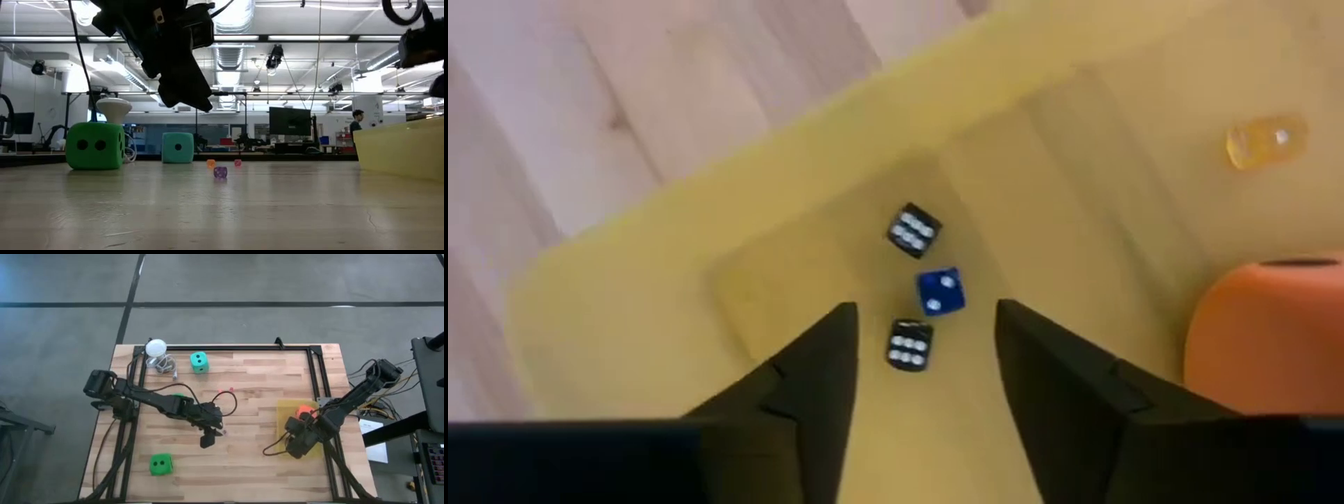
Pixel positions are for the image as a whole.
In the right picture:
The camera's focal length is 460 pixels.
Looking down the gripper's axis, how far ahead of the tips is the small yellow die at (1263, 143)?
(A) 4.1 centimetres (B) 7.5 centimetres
(A) 4.1 centimetres
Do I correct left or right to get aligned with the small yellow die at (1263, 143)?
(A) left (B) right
(B) right
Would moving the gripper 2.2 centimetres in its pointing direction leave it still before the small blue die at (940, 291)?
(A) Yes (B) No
(A) Yes
